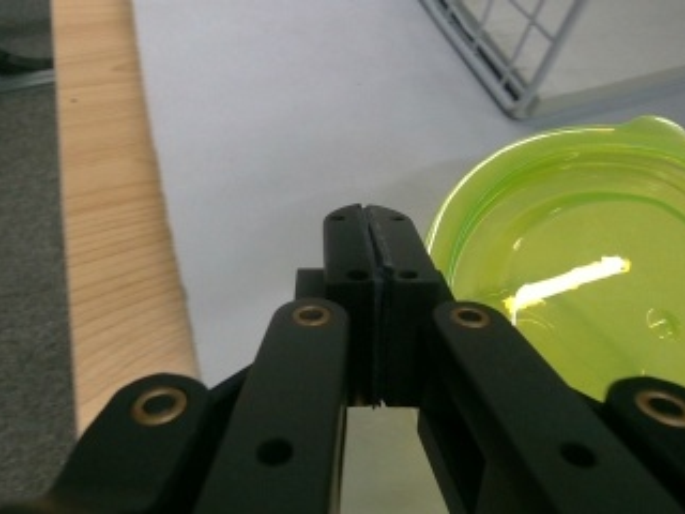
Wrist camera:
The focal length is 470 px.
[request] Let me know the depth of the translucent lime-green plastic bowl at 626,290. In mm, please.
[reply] 164 mm.
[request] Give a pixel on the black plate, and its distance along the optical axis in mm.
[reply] Not visible.
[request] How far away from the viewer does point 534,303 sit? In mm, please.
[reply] 158 mm.
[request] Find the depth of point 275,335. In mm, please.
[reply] 73 mm.
